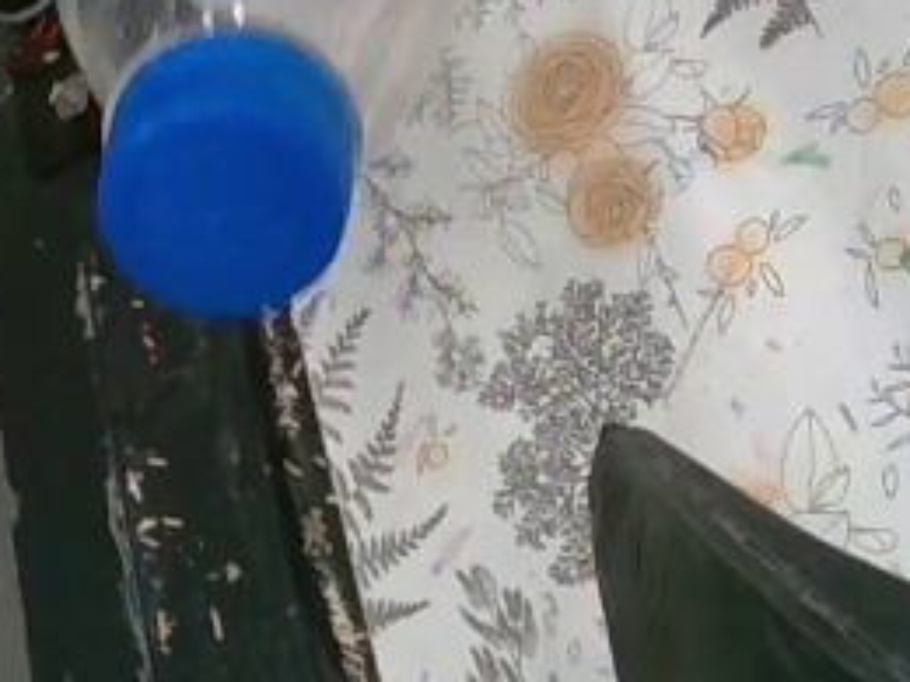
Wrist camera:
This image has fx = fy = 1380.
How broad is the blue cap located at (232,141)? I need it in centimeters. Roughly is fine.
Around 3 cm across.
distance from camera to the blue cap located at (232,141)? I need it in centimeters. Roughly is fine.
It's roughly 15 cm from the lens.
